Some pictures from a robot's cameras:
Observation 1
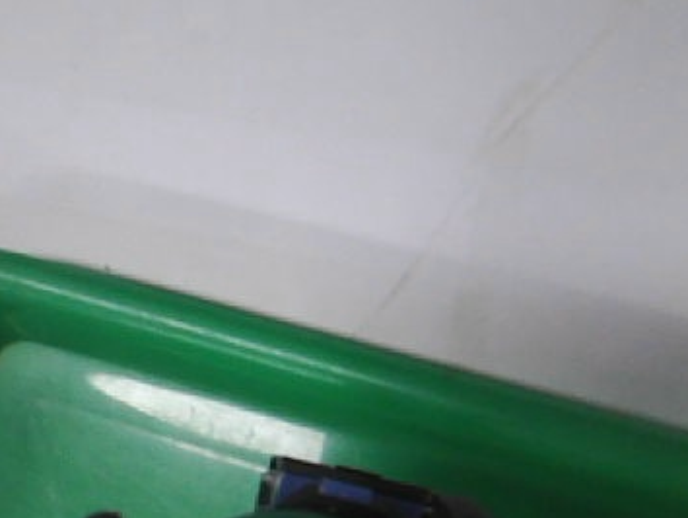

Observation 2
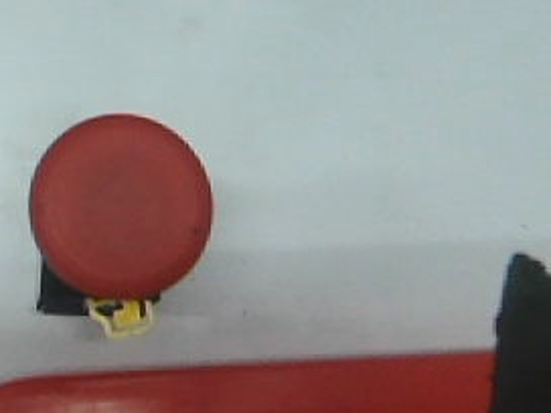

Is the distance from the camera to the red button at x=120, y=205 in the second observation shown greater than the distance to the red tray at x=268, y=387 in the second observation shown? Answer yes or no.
No.
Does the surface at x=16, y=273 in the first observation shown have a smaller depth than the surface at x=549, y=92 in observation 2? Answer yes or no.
Yes.
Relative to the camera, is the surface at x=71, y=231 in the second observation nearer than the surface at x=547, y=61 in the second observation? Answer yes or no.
Yes.
